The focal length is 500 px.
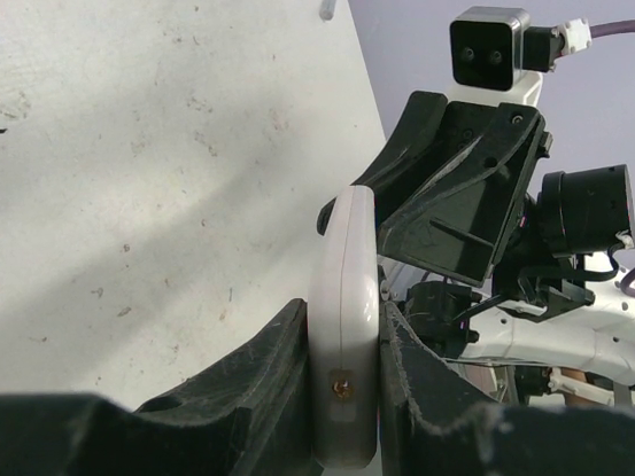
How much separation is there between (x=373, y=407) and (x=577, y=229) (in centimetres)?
25.0

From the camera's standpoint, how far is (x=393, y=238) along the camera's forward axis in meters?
0.22

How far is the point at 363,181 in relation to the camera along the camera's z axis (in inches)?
9.83

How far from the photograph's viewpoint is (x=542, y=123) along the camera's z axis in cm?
26.3

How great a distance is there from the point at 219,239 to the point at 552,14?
1.710 ft

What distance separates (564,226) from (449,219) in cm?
11.4

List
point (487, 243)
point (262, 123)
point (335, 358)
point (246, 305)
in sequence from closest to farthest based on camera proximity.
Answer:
point (335, 358)
point (487, 243)
point (246, 305)
point (262, 123)

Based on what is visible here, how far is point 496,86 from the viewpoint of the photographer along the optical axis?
29.5 cm

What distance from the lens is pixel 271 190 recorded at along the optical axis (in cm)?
51.0

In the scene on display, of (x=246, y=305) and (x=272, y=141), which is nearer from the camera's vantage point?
(x=246, y=305)

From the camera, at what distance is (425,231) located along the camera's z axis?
23.9 centimetres

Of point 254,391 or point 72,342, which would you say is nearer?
point 254,391

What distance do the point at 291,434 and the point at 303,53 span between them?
0.54 meters

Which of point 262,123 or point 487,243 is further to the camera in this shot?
point 262,123

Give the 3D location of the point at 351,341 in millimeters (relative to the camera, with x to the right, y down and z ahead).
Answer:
(8, 24, 112)

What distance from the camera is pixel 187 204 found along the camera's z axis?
1.360 feet

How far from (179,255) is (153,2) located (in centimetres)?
19.8

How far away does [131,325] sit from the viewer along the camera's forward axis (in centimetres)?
36.1

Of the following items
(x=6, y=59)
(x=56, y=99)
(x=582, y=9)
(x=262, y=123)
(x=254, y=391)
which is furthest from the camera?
(x=582, y=9)

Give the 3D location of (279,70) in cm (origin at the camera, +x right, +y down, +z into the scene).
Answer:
(-3.9, -17.7, 53.7)

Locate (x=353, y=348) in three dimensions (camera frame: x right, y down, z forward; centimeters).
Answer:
(0.8, 2.5, 11.2)

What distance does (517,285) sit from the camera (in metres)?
0.36

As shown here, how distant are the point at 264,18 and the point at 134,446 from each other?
0.54 meters
